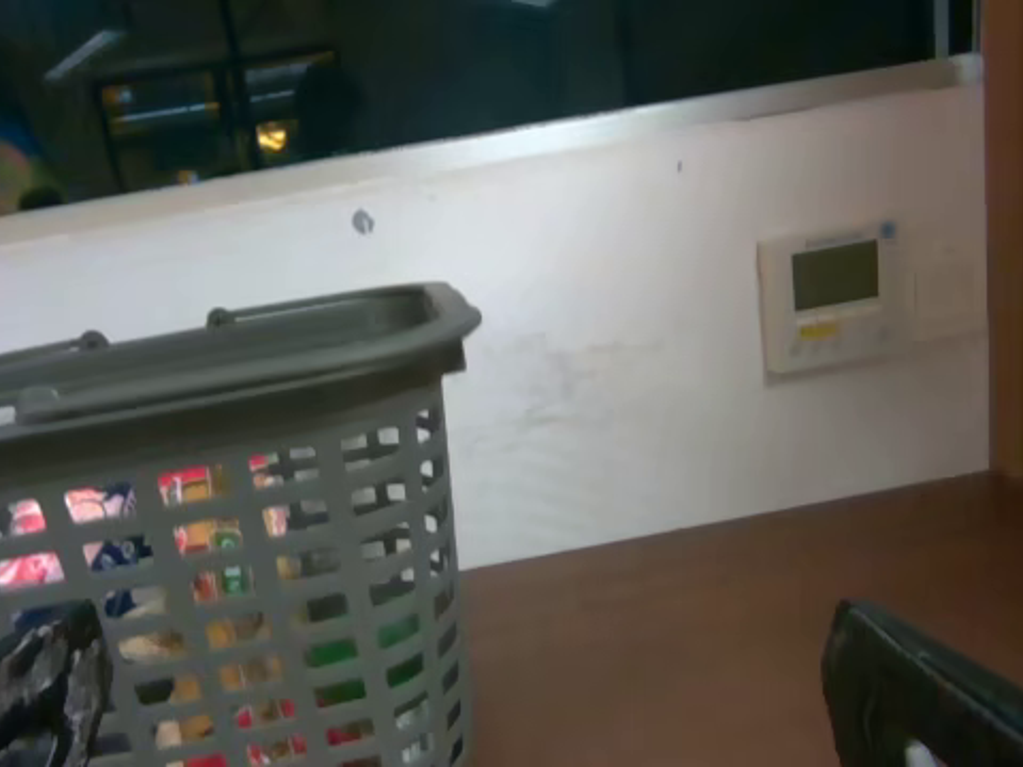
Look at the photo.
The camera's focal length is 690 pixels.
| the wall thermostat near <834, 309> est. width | 13 cm |
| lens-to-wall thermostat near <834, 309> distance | 63 cm |
